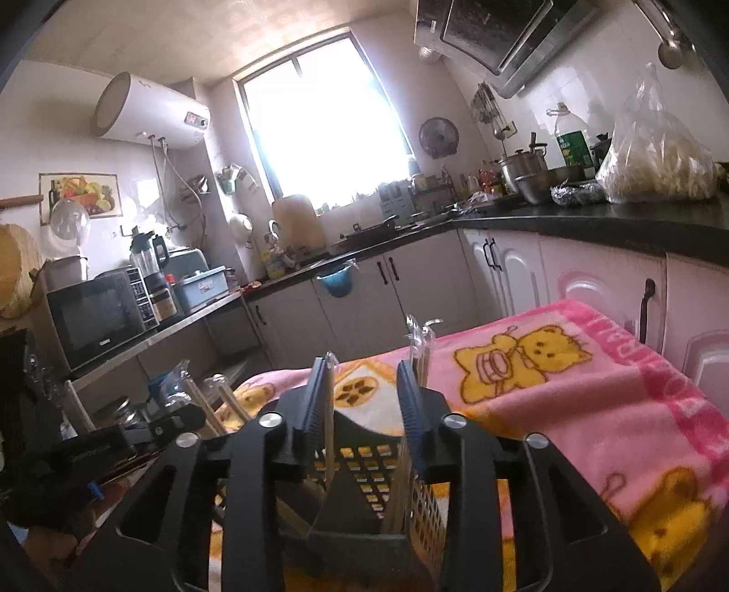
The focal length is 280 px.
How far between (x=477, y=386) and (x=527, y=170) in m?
1.019

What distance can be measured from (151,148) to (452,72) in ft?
7.350

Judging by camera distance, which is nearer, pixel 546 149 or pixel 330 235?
pixel 546 149

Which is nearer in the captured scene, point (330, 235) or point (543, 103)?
point (543, 103)

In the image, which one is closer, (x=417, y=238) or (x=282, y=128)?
(x=417, y=238)

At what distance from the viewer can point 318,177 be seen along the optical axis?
200.1 centimetres

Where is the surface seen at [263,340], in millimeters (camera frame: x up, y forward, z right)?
(-247, 1594, -592)

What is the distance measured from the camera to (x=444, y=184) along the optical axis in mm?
1736

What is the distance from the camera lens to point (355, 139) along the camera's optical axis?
189.1cm

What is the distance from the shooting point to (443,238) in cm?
137.7

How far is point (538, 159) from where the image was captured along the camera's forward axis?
88.1cm

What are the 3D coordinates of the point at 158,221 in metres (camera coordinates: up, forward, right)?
(0.497, 1.386, -1.293)

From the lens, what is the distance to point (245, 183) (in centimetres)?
192.3

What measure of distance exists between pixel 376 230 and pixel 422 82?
130.9cm

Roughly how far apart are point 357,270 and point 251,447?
4.540 feet

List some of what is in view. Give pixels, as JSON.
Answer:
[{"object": "thin chopstick", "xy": [329, 437]}]

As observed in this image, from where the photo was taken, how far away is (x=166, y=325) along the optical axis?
965 millimetres

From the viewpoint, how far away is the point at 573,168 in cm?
56.3
